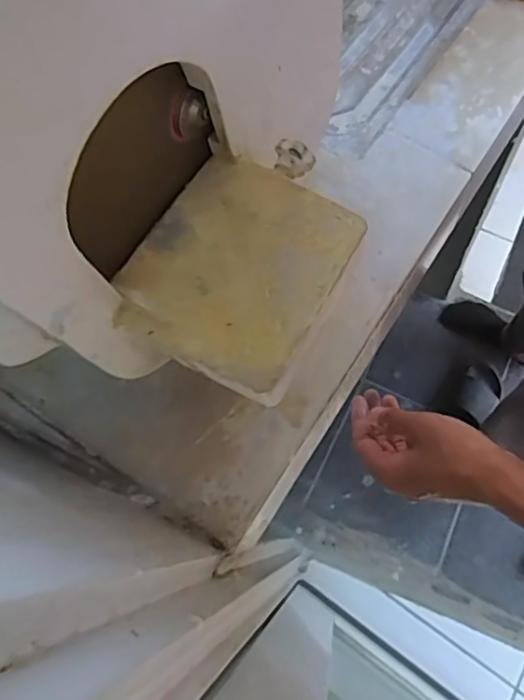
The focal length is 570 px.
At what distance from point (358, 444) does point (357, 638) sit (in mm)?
681

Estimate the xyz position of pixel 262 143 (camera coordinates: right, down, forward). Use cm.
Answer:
(0.0, -14.4, 38.2)

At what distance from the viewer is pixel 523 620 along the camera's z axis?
3.825ft

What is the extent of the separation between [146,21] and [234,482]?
0.348 meters

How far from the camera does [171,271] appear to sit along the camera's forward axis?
0.359 m

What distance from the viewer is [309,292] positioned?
34.7cm

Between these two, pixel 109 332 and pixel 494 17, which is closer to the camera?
pixel 109 332

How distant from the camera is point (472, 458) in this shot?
1.326ft

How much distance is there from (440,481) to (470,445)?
0.122ft

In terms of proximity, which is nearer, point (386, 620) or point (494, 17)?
point (494, 17)

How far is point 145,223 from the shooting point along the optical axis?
0.365 metres

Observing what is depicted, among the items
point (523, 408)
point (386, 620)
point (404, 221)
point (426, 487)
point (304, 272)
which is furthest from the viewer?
point (386, 620)

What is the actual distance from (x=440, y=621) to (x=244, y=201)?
965mm

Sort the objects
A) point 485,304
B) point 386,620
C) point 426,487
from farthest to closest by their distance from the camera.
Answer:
point 485,304
point 386,620
point 426,487

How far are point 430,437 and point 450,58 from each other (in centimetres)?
42.6

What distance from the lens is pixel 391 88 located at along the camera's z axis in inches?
22.38

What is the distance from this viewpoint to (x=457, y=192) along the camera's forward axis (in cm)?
52.5

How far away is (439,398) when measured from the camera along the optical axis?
1.264 m

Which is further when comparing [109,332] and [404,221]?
[404,221]

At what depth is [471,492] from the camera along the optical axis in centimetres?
41.6

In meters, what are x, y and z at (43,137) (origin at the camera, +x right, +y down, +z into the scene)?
(-0.082, -0.083, 0.226)

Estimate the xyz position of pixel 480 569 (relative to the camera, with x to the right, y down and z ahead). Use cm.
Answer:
(45.5, 43.8, 121.0)

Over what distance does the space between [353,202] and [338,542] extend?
87.4 cm
